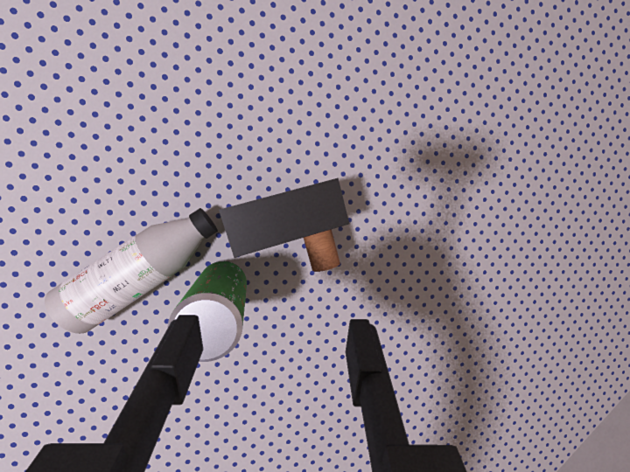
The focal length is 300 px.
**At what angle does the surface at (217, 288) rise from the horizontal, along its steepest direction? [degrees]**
90

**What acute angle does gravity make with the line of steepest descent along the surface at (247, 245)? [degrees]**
90

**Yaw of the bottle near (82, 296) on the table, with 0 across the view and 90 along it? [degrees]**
34

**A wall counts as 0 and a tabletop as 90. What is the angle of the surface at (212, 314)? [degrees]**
90

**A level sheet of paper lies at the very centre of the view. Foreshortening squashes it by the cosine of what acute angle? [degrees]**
13

